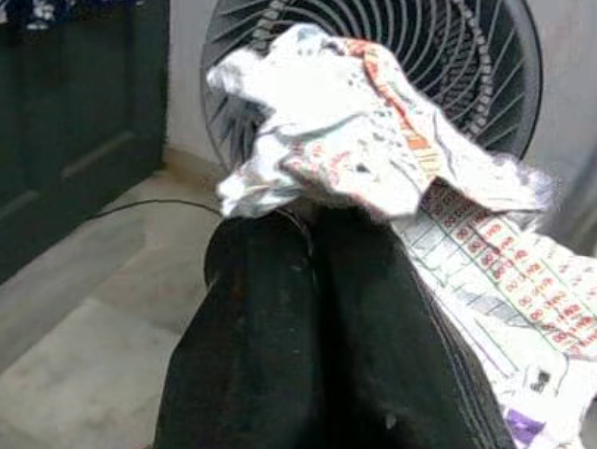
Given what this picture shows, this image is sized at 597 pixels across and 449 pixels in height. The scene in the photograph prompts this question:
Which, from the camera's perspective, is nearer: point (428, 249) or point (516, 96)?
point (428, 249)

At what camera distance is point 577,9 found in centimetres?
98.8

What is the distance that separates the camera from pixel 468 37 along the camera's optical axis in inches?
16.41

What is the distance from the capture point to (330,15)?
443 mm

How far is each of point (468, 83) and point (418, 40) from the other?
0.155ft

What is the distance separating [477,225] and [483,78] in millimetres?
353

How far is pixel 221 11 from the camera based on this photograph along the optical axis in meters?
0.442

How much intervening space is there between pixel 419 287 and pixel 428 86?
393 millimetres

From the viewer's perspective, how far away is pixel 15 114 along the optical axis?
0.970m

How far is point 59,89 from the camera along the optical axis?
3.426 feet

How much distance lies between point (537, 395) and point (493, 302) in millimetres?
15

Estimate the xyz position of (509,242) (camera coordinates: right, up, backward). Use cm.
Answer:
(3.5, -0.3, -10.2)

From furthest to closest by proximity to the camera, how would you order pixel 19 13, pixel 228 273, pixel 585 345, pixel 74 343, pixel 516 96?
pixel 74 343 → pixel 19 13 → pixel 516 96 → pixel 585 345 → pixel 228 273

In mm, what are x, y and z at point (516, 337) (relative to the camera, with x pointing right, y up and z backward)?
(35, -18, -100)

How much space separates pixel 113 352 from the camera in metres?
1.007

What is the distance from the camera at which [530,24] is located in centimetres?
40.2

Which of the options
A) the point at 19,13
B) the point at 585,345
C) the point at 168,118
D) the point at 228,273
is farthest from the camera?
the point at 168,118

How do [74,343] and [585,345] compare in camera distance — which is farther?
[74,343]

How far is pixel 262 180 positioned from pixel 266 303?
19 mm

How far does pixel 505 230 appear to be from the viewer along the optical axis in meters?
0.102

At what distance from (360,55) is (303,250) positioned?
0.037 m

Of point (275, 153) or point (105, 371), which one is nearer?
point (275, 153)

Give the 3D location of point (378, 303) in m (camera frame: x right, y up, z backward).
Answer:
(0.009, -0.008, -0.066)
